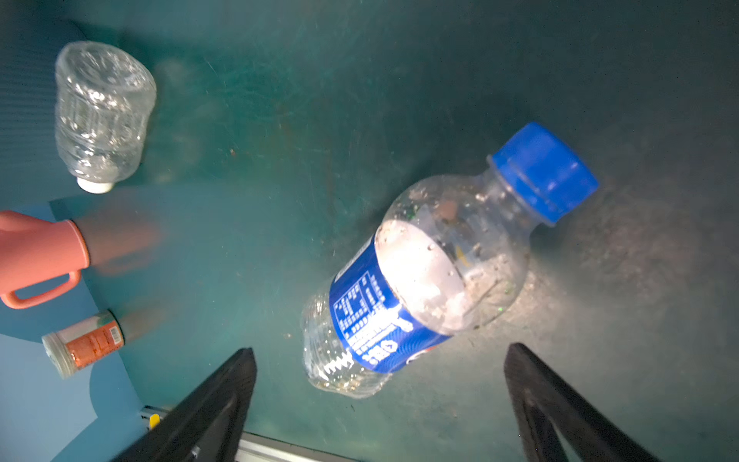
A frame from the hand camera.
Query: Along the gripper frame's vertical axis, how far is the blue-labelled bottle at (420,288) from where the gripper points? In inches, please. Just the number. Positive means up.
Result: 0.8
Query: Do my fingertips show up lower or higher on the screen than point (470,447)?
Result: higher
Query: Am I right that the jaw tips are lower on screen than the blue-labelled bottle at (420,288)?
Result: yes
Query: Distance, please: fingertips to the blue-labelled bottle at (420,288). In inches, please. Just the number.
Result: 1.2
